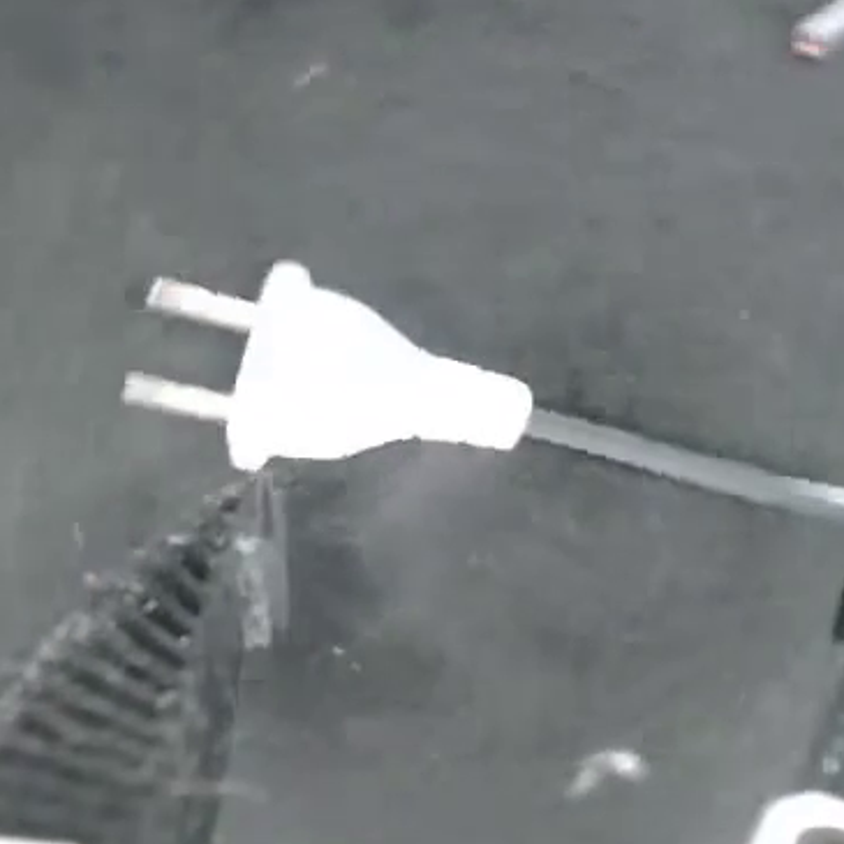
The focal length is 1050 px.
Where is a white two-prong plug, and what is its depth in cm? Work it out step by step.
Position in the image: (334, 385)
Edges: (286, 456), (366, 305)
Size in the image = sqrt((366 - 286)**2 + (456 - 305)**2) = 171 px
Physical size ~ 2.4 cm
Distance from the camera = focal length * physical size / size in the image = 1050 * 2.4 / 171 = 14.7 cm
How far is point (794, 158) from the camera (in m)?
0.142
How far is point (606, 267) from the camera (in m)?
0.144
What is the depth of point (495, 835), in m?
0.189
